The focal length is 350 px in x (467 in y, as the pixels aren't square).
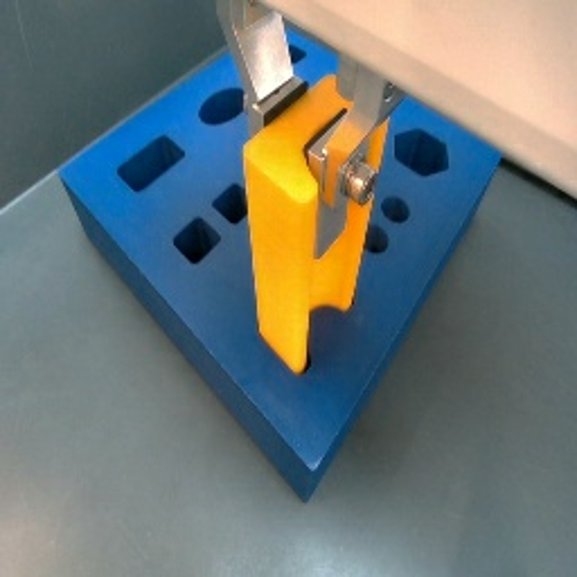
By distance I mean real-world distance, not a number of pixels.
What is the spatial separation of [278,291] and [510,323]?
0.638ft

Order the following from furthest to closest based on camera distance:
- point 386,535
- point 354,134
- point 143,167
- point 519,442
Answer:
point 143,167
point 519,442
point 386,535
point 354,134

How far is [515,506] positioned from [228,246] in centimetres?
19.9

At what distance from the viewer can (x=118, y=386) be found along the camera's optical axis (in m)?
0.225

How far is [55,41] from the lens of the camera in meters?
0.287

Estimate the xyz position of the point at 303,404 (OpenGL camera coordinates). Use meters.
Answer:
(0.010, -0.042, -0.170)

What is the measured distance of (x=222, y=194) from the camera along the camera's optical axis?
235 millimetres

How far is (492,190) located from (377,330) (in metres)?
0.200

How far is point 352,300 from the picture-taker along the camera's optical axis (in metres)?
0.194

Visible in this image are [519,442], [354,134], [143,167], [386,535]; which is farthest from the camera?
[143,167]

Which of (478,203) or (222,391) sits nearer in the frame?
(222,391)

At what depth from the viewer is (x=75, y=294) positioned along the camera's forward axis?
0.839ft

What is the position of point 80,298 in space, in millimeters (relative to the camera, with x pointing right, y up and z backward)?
(-147, -6, -254)

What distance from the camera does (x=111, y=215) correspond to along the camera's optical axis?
223 millimetres

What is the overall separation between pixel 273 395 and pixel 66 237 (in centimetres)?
21.3

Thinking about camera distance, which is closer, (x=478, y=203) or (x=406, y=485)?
(x=406, y=485)

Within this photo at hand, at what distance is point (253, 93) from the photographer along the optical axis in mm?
122

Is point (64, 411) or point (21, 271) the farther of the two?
point (21, 271)

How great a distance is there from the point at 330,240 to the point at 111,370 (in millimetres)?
169

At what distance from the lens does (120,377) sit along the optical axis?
0.227m

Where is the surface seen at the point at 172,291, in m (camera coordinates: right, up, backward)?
(-0.062, -0.002, -0.198)

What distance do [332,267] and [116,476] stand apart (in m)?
0.152

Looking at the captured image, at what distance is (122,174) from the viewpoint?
9.77 inches
